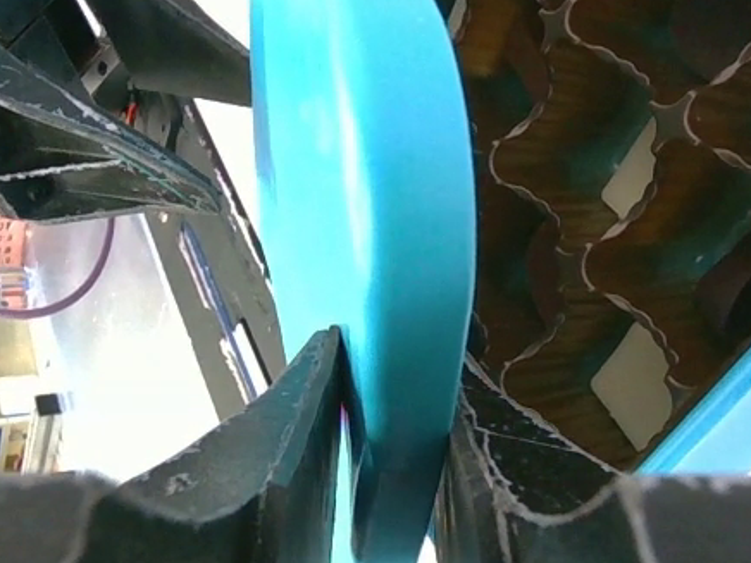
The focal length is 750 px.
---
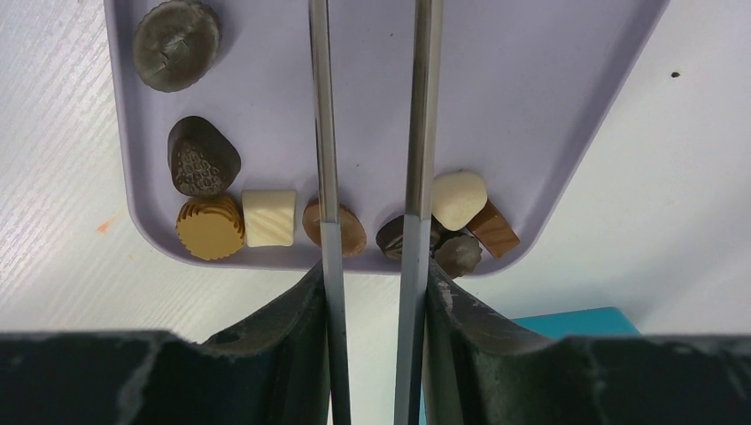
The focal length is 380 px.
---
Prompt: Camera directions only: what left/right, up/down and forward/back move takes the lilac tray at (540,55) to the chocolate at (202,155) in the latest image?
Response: 0.151 m left, then 0.051 m down, then 0.022 m back

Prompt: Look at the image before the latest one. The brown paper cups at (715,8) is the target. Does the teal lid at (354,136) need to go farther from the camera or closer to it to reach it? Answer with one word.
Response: farther

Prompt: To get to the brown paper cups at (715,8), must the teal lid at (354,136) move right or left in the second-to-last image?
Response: right

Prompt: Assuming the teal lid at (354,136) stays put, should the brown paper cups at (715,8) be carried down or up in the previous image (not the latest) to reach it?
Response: down

